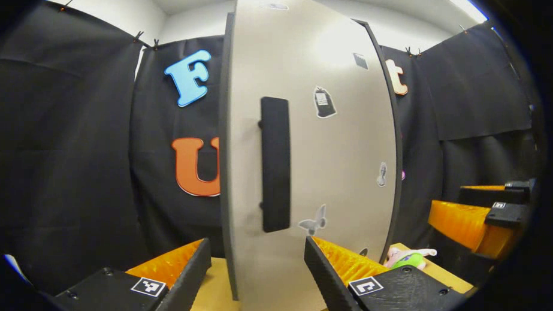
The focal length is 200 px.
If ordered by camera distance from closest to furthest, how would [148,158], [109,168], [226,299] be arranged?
1. [226,299]
2. [109,168]
3. [148,158]

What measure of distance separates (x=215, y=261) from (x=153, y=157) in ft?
1.94

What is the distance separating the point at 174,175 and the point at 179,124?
26.8 centimetres

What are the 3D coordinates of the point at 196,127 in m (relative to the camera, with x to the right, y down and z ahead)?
(-0.355, -0.143, 0.789)

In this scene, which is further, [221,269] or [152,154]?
[152,154]

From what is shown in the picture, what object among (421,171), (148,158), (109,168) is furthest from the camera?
(421,171)

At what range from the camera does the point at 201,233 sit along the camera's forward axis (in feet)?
2.35

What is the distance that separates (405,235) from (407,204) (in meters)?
0.22

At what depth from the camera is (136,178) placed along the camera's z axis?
71.6cm

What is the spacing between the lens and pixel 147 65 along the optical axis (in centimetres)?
78.7

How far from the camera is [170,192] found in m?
0.73

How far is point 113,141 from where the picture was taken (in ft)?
2.00

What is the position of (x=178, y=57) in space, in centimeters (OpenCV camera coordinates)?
(-53.4, -62.3, 83.2)

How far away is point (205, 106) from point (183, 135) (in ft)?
0.60

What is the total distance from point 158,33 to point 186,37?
0.27 meters

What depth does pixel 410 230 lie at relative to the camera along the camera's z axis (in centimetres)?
84.1

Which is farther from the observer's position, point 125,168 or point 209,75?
point 209,75

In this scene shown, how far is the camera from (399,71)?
2.789ft

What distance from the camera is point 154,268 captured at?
0.07 m

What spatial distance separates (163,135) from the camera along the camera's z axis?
765mm

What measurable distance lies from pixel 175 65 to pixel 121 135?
1.672 ft

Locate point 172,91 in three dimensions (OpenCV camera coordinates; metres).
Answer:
(-0.515, -0.369, 0.807)

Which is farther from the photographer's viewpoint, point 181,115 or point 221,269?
point 181,115
